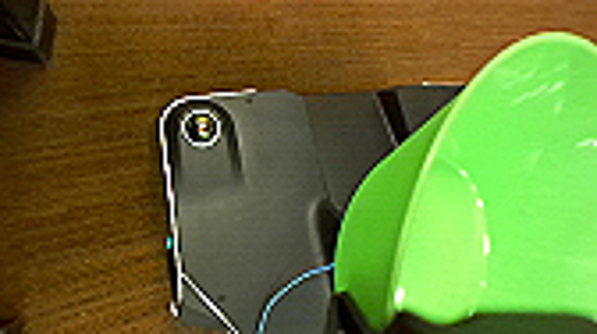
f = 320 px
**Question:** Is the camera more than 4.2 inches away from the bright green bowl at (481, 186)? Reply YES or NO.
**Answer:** YES.

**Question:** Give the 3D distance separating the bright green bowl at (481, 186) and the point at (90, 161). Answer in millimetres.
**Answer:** 584 millimetres.

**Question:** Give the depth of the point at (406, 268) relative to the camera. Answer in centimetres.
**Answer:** 17.0 centimetres.

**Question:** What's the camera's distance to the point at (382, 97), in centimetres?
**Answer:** 64.5 centimetres.

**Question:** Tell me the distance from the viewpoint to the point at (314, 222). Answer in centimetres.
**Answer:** 47.1 centimetres.

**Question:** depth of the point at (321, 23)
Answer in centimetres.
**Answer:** 83.8 centimetres.

